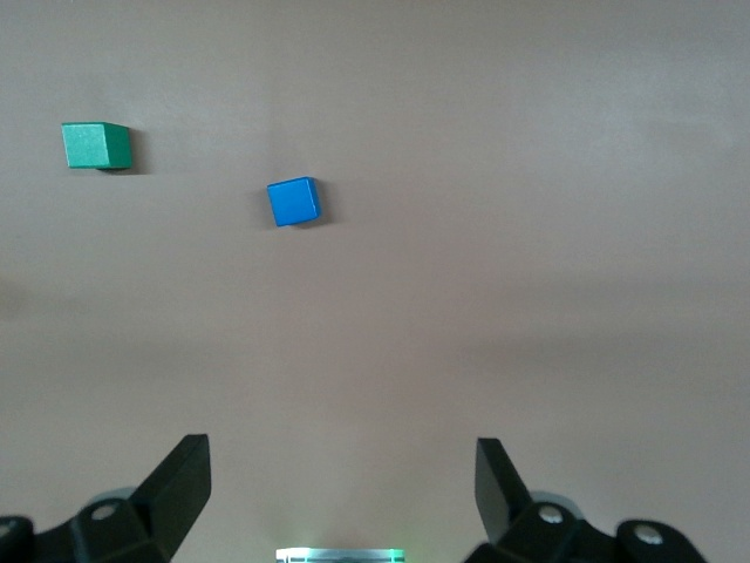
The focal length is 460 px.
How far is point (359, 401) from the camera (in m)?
0.631
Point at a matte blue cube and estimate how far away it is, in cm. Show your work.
Position in the image: (295, 204)
Opposite edges: (272, 206), (316, 196)
Apparent size = √((316 − 272)² + (206 − 196)²) = 45 px
Real size ≈ 5.3 cm
Distance = focal length × real size ÷ apparent size = 460 × 5.3 ÷ 45 = 54.2 cm
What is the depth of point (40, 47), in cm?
53.1
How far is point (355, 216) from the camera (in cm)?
57.6
